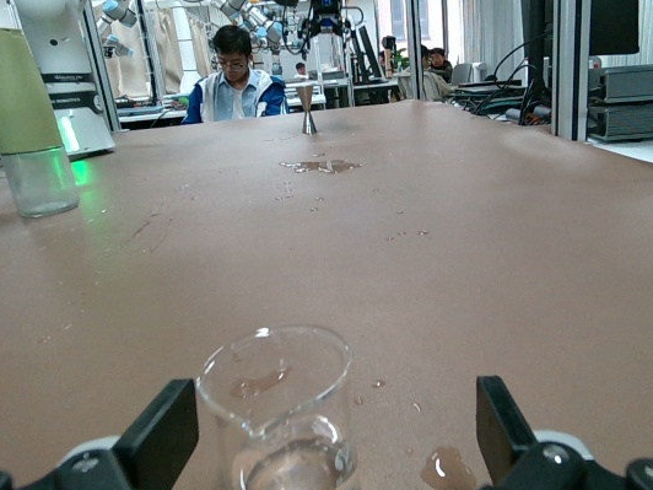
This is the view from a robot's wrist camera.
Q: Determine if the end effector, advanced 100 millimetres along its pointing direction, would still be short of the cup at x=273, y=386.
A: No
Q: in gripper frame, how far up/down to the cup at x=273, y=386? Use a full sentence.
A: The up/down offset of the cup at x=273, y=386 from the tool axis, in the tool frame, is 36 millimetres down.
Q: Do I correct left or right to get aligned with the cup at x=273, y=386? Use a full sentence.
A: Relative to the gripper, the cup at x=273, y=386 is on the left.
